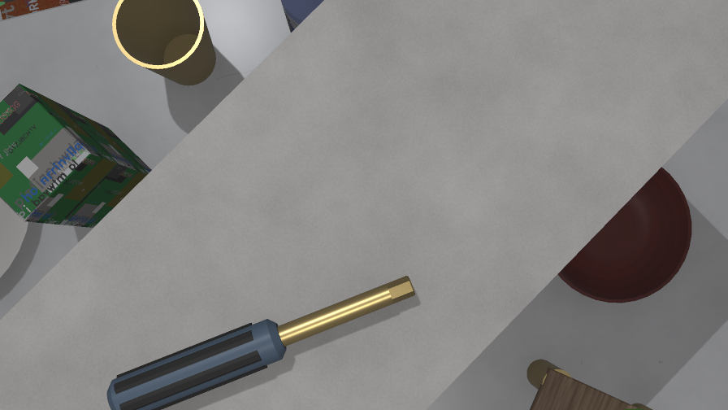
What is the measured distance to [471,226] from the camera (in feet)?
1.14

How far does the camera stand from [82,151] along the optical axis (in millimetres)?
540

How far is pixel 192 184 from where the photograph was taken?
346mm

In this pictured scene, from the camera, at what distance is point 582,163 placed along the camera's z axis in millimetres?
348

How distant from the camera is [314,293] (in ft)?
1.13

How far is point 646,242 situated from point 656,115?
1.349 feet

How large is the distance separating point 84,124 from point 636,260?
1.635 feet

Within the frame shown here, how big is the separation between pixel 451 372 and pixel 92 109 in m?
0.52

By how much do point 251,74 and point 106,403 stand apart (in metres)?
0.16

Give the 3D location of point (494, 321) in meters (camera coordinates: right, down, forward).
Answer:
(0.057, 0.051, 0.344)

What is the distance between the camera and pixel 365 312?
33.1cm

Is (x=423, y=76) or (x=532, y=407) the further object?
(x=532, y=407)

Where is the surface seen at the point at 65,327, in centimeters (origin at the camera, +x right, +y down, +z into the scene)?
(-12.9, 5.3, 34.2)

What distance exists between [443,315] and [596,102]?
0.12 m

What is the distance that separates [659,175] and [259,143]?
482 mm

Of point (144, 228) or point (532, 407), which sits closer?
point (144, 228)

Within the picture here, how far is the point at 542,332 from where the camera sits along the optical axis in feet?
2.40

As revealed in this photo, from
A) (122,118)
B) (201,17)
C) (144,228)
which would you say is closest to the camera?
(144,228)

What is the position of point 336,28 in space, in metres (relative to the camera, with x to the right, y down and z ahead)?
(-0.012, -0.078, 0.351)

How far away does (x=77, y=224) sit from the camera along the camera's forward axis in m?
0.64

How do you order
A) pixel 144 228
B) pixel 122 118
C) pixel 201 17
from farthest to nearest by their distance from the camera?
pixel 122 118 > pixel 201 17 > pixel 144 228

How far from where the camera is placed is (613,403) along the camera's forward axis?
66.6 centimetres

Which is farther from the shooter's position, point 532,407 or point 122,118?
point 122,118
